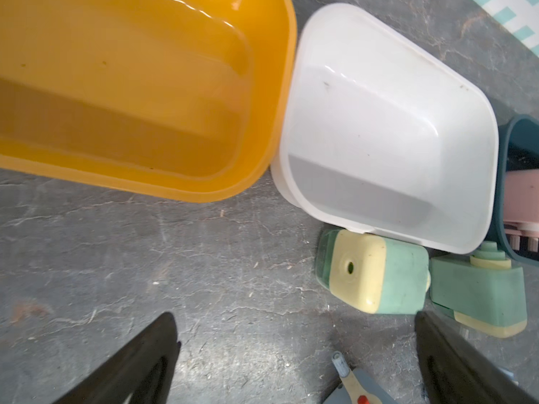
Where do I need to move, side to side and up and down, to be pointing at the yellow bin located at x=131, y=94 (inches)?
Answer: left by 4.8, up by 2.6
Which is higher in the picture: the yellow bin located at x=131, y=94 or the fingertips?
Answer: the yellow bin located at x=131, y=94
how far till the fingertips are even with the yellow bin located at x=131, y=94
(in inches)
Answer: 5.2
